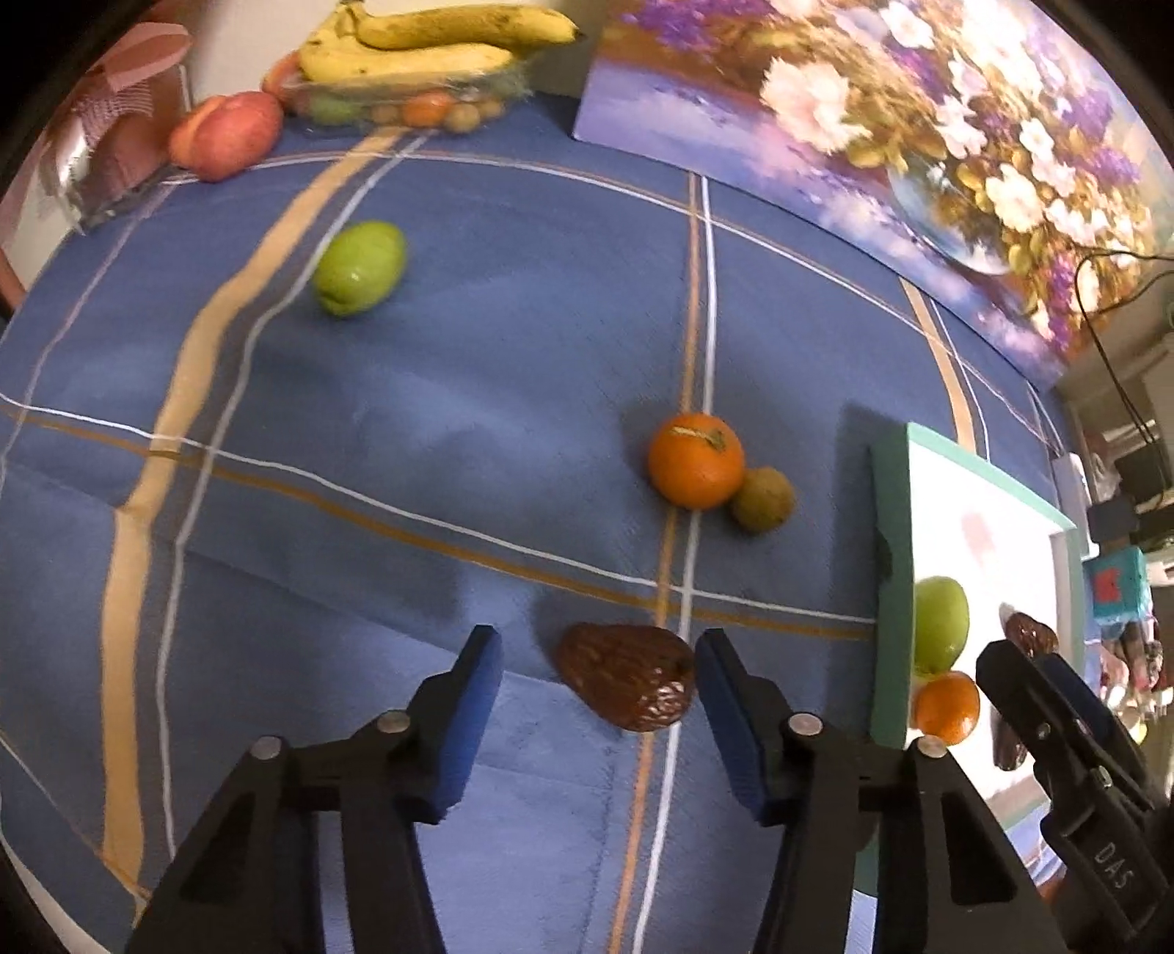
Question: After rotating the image 360 degrees, is the orange near [695, 455] on the right or left of the green fruit near [365, 260]?
Answer: right

Question: In a horizontally flipped copy of this photo, which side would the orange near [695, 455] be on compared with the green fruit near [365, 260], right or left?
Answer: left

